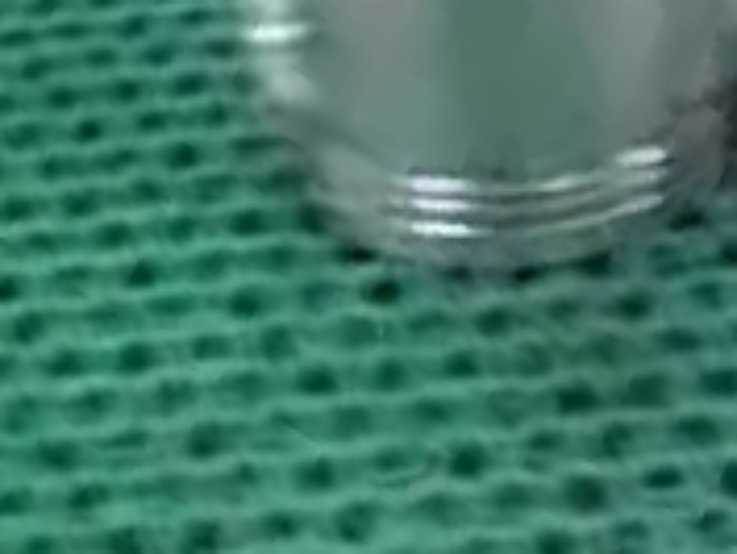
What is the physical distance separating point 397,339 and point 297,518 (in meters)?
0.04

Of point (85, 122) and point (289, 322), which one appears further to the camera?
point (85, 122)

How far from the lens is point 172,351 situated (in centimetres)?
40.3

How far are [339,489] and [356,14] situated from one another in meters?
0.08

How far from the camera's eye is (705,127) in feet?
1.33

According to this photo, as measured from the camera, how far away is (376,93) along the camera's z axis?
0.41m

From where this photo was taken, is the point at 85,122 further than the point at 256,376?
Yes

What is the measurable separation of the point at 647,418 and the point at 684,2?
71 mm

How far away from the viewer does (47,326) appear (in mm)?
410

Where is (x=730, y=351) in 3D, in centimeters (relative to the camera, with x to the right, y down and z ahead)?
(5.9, 1.2, 38.7)

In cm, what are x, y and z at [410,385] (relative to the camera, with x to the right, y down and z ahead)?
(0.7, 1.8, 39.2)

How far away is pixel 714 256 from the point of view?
1.323ft

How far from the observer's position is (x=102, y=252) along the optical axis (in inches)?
16.68

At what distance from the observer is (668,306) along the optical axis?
0.40 meters

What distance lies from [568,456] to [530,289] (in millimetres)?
39

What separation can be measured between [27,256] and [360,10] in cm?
7.4

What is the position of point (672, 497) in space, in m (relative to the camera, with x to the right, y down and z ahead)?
(0.047, 0.034, 0.366)

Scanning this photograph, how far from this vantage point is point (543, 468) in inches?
14.75

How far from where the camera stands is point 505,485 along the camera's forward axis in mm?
373

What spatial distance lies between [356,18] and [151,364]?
6.7 centimetres
